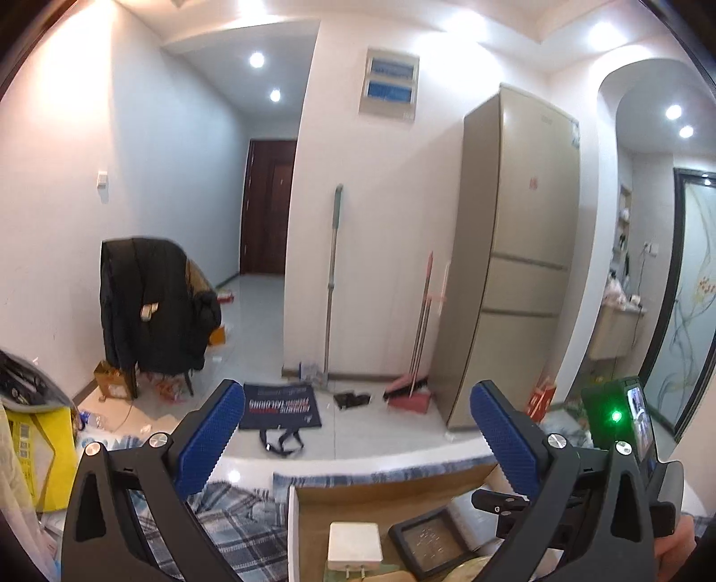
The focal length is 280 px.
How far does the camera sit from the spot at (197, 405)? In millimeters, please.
1257
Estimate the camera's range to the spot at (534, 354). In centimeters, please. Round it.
121
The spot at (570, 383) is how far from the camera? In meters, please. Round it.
1.41
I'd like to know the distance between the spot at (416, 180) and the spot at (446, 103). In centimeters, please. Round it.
56
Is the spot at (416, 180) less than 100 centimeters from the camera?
No
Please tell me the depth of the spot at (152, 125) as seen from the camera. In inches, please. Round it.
52
